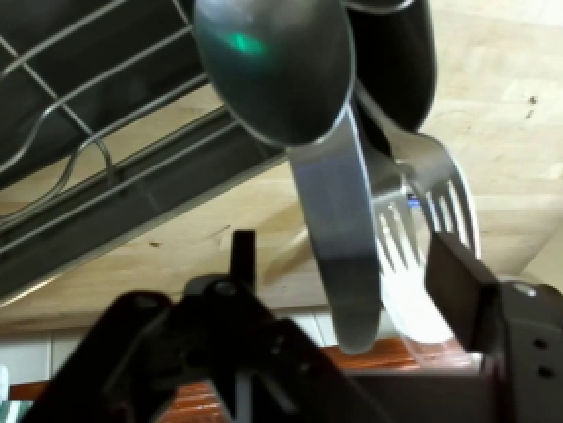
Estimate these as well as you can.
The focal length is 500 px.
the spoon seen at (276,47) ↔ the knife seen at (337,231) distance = 5.2 cm.
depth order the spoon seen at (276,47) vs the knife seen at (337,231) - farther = The knife.
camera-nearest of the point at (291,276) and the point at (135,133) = The point at (135,133).
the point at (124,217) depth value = 27.2 cm.
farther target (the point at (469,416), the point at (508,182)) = The point at (508,182).
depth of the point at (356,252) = 14.4 cm.
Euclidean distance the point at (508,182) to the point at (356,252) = 46.1 cm.
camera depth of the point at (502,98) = 45.1 cm.
